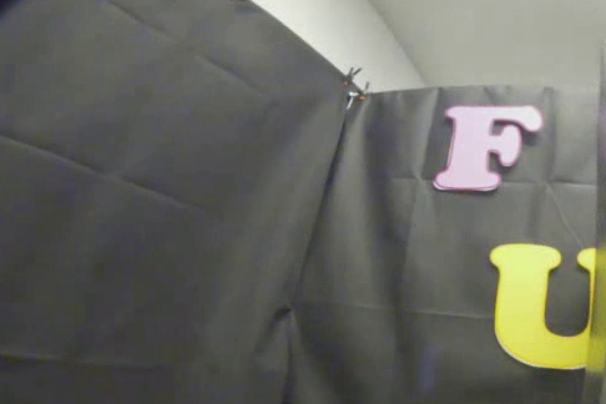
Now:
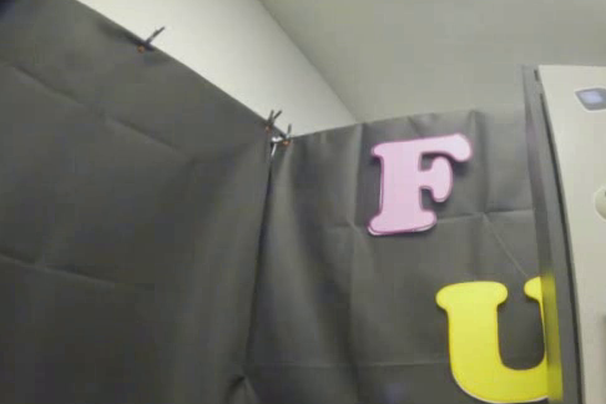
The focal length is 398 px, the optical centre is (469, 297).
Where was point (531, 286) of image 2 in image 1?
[585, 256]
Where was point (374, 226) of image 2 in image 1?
[440, 181]
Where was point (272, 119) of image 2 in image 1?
[351, 75]
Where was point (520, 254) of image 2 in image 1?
[578, 226]
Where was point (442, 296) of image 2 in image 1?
[496, 254]
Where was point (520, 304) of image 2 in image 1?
[572, 272]
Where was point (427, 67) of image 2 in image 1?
[507, 44]
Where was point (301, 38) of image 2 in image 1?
[385, 2]
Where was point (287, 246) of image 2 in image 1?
[352, 192]
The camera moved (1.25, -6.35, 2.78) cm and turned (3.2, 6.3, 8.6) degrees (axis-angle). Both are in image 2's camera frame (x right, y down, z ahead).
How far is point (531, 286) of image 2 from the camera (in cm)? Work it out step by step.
Match in image 1: (585, 256)
Lens distortion: too large to triangulate
Estimated depth: about 100.6 cm
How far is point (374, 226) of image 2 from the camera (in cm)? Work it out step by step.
Match in image 1: (440, 181)
Lens distortion: too large to triangulate
Estimated depth: about 114.5 cm
